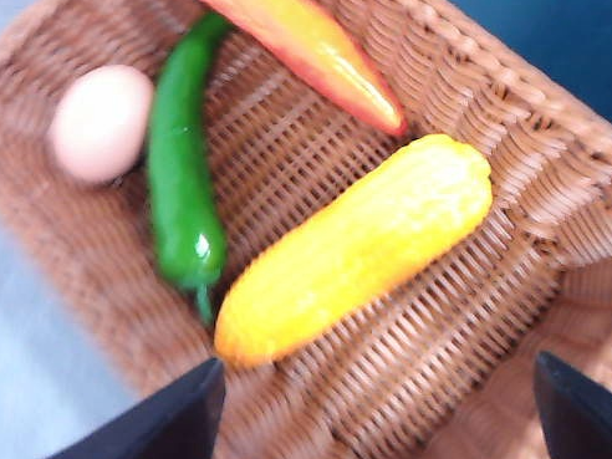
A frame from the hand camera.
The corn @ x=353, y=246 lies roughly 10.8 centimetres from the fingertips.
